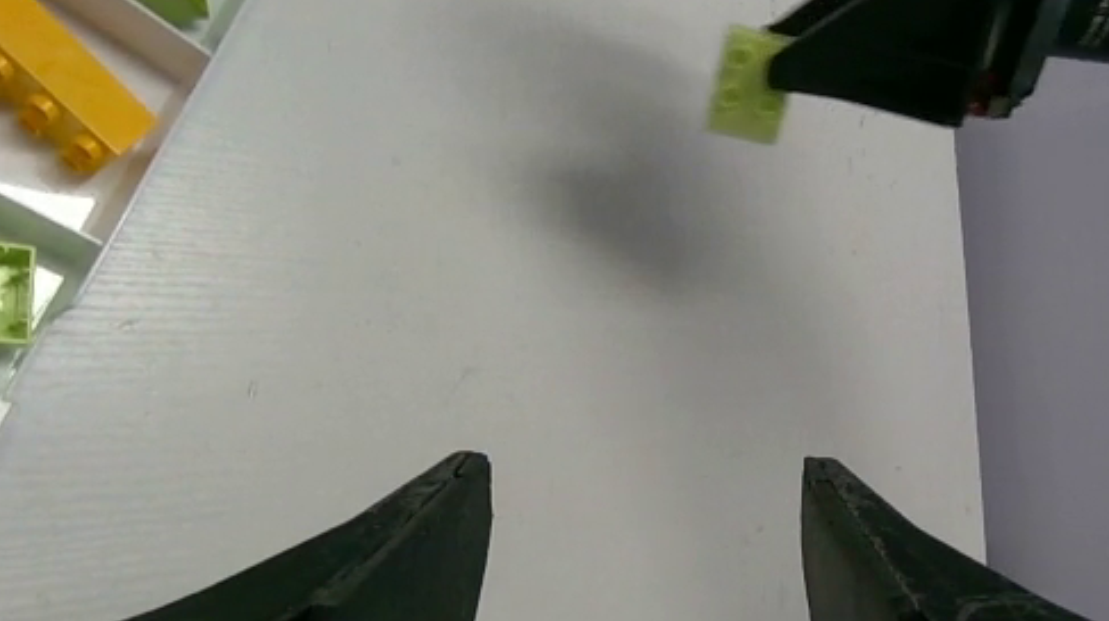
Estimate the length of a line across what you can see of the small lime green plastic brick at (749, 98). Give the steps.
Physical size ≈ 4.3 cm
Edge pixels: (741, 138), (764, 31)
Size in the image = √((764 − 741)² + (138 − 31)²) = 109 px
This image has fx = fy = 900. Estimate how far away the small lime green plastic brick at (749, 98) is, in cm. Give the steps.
Depth = focal length × physical size ÷ size in the image = 900 × 4.3 ÷ 109 = 35.5 cm
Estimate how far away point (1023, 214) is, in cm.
84.7
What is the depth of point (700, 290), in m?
0.551
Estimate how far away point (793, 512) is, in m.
0.607
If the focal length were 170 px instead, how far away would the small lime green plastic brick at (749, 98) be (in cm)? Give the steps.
Depth = focal length × physical size ÷ size in the image = 170 × 4.3 ÷ 109 = 6.7 cm
